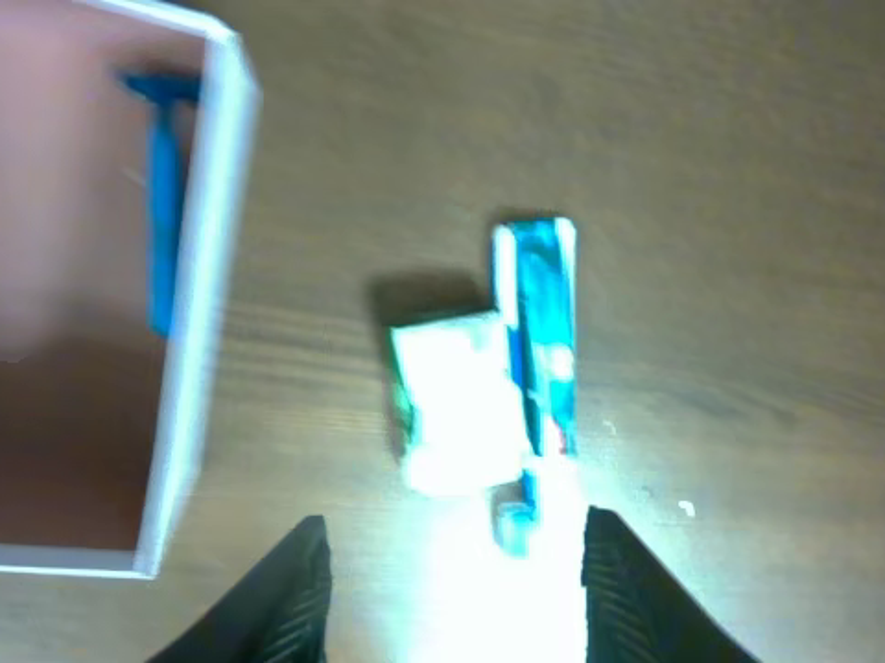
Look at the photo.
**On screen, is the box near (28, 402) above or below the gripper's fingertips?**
above

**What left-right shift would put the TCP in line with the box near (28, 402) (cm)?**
left by 19.1

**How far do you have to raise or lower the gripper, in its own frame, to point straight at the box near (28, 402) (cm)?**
down by 7.5

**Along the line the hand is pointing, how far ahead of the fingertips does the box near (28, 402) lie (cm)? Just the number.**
16.4

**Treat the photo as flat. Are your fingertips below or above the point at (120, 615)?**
above

